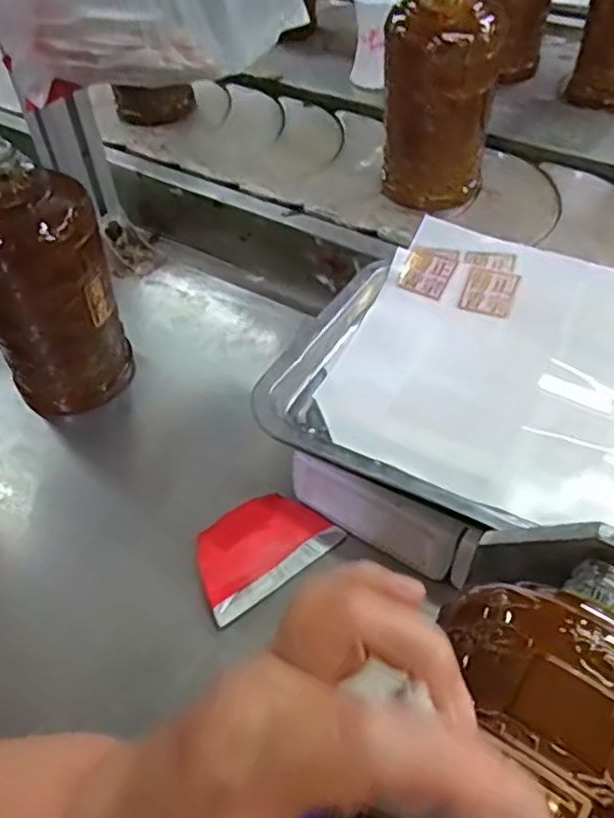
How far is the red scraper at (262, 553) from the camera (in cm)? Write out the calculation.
Edges: (215, 624), (343, 531)
Physical span ≈ 9.5 cm
Apparent span = √((343 - 215)² + (624 - 531)²) = 158 px
Focal length ≈ 660 px
Distance from the camera = focal length · physical span / apparent span = 660 · 9.5 / 158 = 39.7 cm
